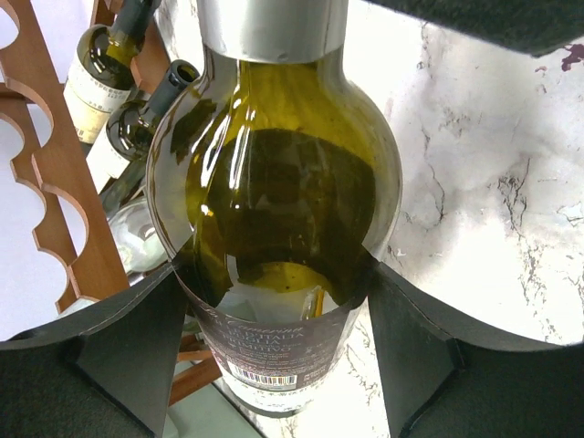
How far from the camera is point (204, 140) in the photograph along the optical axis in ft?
0.313

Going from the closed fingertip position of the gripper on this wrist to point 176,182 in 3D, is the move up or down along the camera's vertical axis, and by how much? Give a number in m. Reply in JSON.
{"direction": "up", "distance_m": 0.031}

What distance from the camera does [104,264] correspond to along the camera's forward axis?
297 millimetres

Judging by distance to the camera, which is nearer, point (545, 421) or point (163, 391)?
point (545, 421)

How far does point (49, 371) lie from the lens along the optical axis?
0.062m

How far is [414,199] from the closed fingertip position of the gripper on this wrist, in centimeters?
10.8

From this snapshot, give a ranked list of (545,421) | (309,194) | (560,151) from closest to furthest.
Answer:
1. (545,421)
2. (309,194)
3. (560,151)

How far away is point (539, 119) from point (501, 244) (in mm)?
62

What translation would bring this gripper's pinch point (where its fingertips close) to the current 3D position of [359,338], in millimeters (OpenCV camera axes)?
(57, 70, 127)

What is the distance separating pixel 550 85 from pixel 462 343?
5.69 inches

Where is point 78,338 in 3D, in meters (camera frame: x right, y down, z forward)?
(-0.043, 0.023, 0.071)

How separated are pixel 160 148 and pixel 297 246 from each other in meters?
0.051

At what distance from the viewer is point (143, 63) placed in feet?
1.255

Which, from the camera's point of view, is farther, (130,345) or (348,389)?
(348,389)

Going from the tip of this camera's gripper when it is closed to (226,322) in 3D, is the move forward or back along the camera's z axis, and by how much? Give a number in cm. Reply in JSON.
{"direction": "back", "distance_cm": 2.8}

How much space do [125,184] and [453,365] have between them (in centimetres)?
43.8

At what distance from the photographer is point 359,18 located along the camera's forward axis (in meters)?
0.212

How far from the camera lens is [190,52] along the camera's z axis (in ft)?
1.176

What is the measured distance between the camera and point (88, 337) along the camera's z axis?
0.073m

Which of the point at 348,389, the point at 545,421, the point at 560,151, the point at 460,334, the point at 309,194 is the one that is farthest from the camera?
the point at 348,389

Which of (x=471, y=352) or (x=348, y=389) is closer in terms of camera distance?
(x=471, y=352)

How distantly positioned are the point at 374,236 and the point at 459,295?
0.408ft

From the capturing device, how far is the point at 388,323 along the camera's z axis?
11.4cm

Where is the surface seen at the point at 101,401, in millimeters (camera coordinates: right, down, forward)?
(-43, 40, 78)

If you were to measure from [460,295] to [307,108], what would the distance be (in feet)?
0.545

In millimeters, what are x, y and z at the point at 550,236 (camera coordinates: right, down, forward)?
(121, 6, 167)

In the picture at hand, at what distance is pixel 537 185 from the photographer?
0.545 ft
